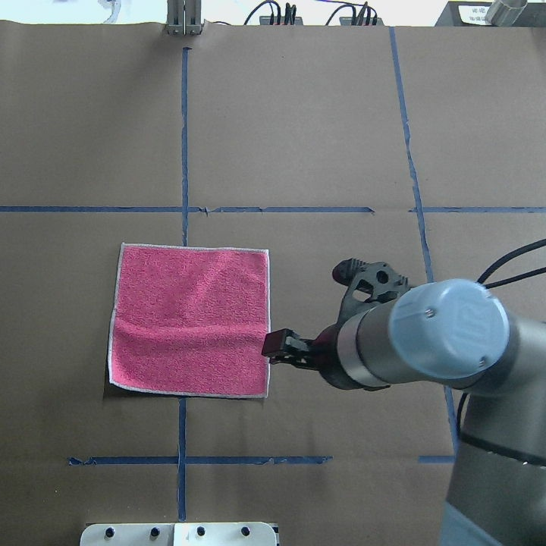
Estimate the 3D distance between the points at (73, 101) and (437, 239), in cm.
68.6
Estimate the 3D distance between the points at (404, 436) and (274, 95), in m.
0.624
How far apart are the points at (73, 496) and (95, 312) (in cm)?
26.7
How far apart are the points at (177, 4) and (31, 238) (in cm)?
50.1
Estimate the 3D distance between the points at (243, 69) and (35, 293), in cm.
56.4
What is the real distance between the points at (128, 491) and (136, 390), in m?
0.138
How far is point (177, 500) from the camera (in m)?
0.737
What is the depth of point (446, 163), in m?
0.936
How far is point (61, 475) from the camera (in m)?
0.747
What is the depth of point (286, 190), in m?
0.908
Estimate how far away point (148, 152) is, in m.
0.937
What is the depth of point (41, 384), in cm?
79.3
